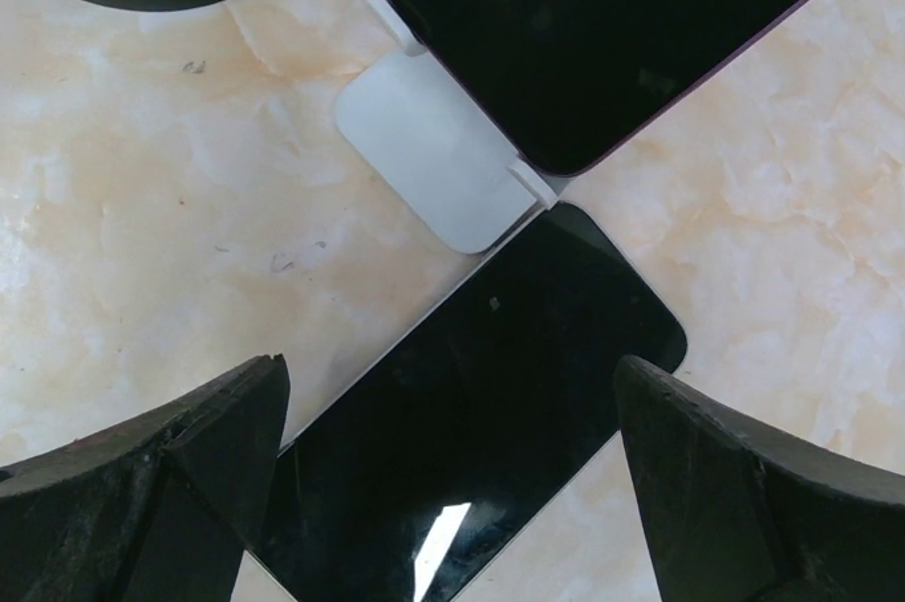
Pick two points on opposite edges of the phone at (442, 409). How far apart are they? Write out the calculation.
True size ≈ 7.0 cm
Opposite edges: (389, 353), (539, 510)
Apparent size = √((539 - 389)² + (510 - 353)²) = 217 px
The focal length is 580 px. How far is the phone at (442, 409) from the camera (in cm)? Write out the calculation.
Depth = focal length × true size / apparent size = 580 × 7.0 / 217 = 18.7 cm
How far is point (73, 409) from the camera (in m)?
0.164
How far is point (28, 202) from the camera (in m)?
0.164
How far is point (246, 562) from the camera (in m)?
0.171
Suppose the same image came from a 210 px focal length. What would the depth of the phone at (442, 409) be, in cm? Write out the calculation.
Depth = focal length × true size / apparent size = 210 × 7.0 / 217 = 6.8 cm
